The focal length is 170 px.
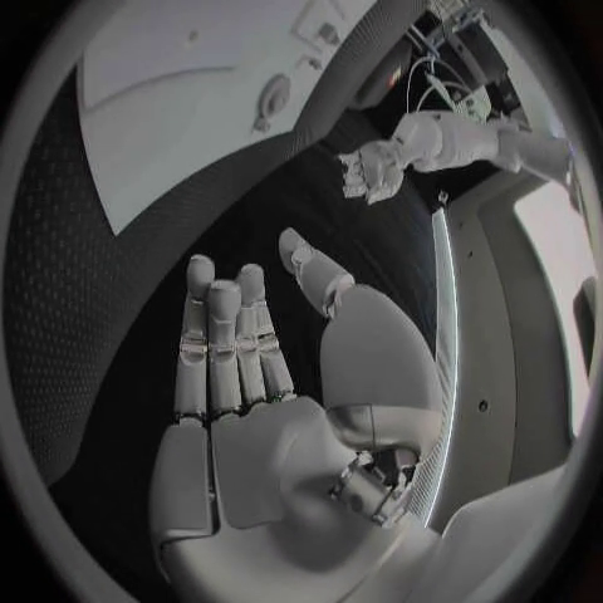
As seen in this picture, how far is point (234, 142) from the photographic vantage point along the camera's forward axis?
18.9 centimetres

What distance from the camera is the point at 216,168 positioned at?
207 mm

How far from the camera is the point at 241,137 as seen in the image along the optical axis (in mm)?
194

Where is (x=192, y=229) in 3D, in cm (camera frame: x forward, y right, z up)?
(25.4, -18.3, 10.1)

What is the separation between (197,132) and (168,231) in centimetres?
13.2

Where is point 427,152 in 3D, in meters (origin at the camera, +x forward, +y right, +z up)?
(0.232, 0.268, 0.243)

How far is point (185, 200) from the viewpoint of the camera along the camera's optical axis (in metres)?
0.192

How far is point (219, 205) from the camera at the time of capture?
11.11 inches

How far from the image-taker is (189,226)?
240 mm

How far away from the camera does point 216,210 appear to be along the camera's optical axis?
0.941 ft

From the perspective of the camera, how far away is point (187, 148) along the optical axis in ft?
0.420

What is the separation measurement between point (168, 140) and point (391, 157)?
0.391 metres

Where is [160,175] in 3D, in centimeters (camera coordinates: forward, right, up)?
(11.9, -13.8, 10.2)

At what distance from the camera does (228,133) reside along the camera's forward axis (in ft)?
0.539
